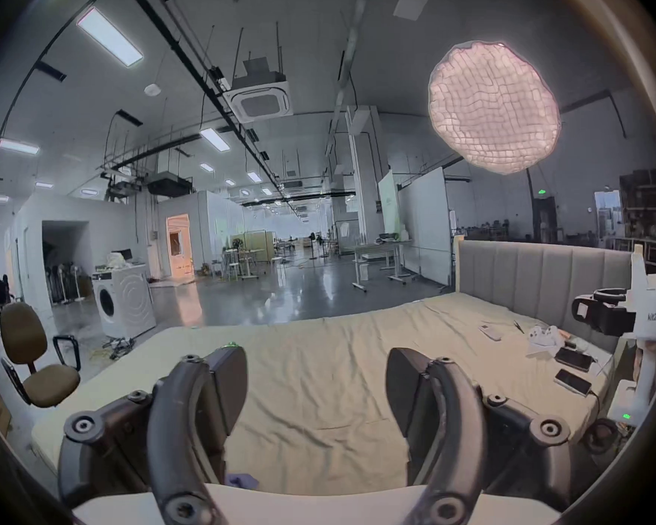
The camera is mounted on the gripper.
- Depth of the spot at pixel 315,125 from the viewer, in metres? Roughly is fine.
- 6.60 m
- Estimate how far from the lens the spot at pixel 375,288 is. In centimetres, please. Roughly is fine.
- 351 cm
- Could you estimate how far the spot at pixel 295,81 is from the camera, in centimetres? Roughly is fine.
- 434 cm
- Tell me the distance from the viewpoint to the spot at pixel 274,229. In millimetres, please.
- 7713 mm
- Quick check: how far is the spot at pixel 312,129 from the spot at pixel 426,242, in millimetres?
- 6085 mm
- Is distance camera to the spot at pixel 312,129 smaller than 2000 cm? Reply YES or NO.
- YES
